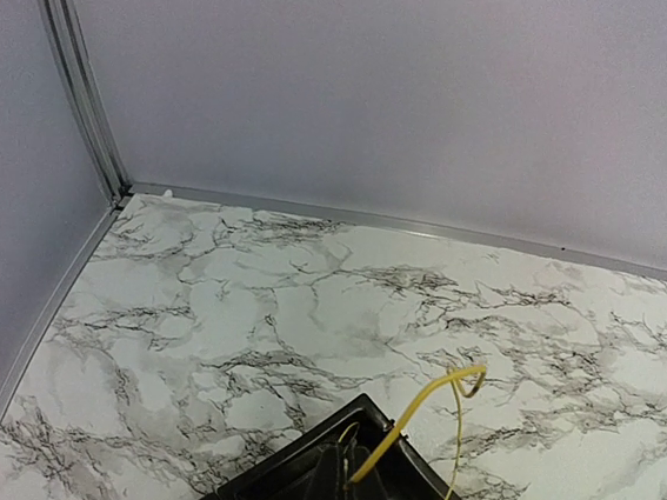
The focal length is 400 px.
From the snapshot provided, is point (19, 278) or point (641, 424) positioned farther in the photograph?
point (19, 278)

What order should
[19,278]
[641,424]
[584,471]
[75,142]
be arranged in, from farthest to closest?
[75,142]
[19,278]
[641,424]
[584,471]

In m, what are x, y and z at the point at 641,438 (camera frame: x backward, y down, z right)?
(-0.289, 0.192, 0.315)

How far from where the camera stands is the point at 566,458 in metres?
0.287

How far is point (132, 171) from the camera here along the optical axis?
0.534 m

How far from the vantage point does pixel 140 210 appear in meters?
0.488

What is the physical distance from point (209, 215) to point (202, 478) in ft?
1.017

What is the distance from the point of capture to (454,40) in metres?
0.323

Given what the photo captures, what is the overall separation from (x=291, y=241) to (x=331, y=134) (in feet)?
0.426

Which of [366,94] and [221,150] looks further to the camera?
[221,150]

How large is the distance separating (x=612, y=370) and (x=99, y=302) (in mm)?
572

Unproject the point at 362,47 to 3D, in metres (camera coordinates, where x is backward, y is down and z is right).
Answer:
(-0.348, -0.194, 0.027)

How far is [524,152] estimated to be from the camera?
1.281ft

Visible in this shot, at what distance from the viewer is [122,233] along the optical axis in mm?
461

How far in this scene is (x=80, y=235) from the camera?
492mm

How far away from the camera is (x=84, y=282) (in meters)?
0.408

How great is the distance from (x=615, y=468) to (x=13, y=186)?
70.8cm

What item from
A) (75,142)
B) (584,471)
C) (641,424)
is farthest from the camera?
(75,142)

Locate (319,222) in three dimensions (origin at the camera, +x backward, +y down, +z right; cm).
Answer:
(-47.7, -3.2, -1.7)

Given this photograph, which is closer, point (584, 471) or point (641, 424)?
point (584, 471)

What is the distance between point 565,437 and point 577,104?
32.7 cm

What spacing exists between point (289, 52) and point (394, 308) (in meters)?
0.282

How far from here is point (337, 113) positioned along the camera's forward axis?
41.0cm
